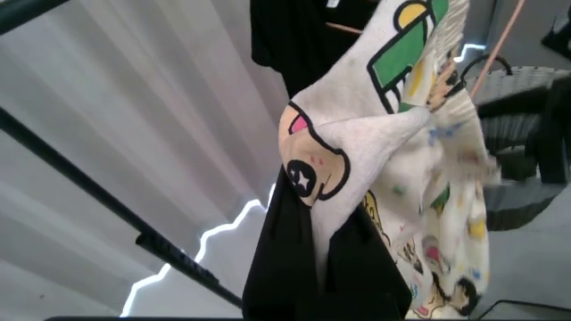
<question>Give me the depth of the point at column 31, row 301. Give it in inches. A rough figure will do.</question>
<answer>38 in</answer>
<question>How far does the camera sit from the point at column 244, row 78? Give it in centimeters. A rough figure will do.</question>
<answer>105 cm</answer>
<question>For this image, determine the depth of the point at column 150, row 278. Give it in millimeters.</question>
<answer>1281 mm</answer>
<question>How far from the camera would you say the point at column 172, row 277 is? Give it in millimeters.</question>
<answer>1261 mm</answer>
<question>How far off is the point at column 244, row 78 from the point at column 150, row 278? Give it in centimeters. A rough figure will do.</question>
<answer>97 cm</answer>
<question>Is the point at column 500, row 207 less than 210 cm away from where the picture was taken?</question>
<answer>Yes</answer>
